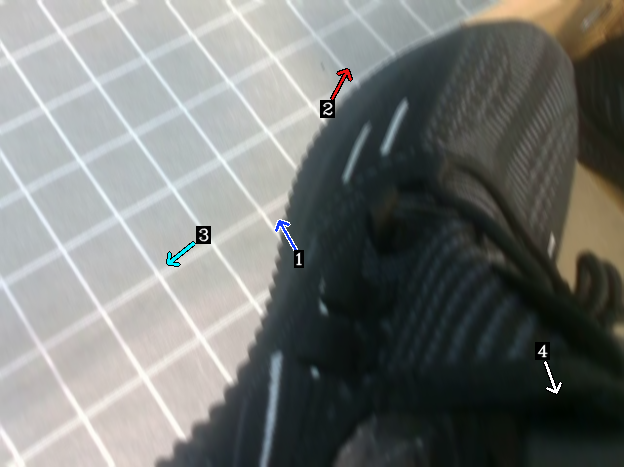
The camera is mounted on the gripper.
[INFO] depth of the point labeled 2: 44.1 cm.
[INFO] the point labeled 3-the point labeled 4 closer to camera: The point labeled 4.
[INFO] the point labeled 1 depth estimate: 39.0 cm.
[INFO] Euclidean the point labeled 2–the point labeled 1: 13.5 cm.
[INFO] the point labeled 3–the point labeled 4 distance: 31.1 cm.
